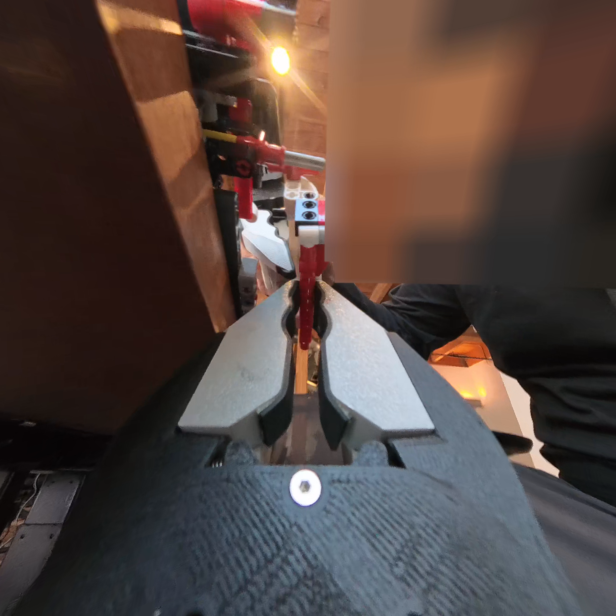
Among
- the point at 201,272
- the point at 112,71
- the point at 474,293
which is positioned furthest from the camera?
the point at 474,293

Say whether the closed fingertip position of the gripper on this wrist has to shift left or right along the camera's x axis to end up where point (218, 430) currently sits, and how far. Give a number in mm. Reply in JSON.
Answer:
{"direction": "left", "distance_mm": 22}

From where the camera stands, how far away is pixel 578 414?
24.7 cm

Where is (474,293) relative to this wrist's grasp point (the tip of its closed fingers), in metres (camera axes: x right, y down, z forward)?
(0.208, -0.003, 0.171)

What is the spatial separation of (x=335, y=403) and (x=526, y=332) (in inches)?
11.70

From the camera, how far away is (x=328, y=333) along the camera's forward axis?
0.316ft

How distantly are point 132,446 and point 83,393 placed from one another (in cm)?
17.4

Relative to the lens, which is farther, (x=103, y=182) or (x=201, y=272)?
(x=201, y=272)

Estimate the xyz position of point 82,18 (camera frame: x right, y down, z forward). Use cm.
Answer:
(-2.9, -3.8, 3.4)

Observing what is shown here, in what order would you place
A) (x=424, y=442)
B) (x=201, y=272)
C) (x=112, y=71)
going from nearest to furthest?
(x=112, y=71) < (x=424, y=442) < (x=201, y=272)

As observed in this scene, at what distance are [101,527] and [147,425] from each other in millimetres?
20

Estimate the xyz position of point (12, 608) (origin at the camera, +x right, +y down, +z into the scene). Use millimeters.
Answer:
(-481, 490, 421)

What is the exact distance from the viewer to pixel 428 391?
2.88 inches

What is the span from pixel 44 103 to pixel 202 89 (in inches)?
1.43

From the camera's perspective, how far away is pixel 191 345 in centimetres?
11.5

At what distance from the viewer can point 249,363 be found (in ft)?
0.27

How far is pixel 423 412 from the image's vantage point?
68mm

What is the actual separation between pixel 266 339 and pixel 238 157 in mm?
61

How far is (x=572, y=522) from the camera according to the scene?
211 millimetres

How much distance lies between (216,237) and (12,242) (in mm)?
53

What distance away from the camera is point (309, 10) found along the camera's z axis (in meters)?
1.92

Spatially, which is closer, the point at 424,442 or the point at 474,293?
the point at 424,442

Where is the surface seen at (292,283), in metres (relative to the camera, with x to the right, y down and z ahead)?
(-0.007, -0.012, 0.126)

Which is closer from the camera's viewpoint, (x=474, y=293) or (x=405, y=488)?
(x=405, y=488)

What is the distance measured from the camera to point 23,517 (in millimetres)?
516

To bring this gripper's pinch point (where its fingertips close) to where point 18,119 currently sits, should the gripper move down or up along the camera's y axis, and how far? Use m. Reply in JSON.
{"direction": "up", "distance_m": 0.016}

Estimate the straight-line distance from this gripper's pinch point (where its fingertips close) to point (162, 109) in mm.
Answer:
108
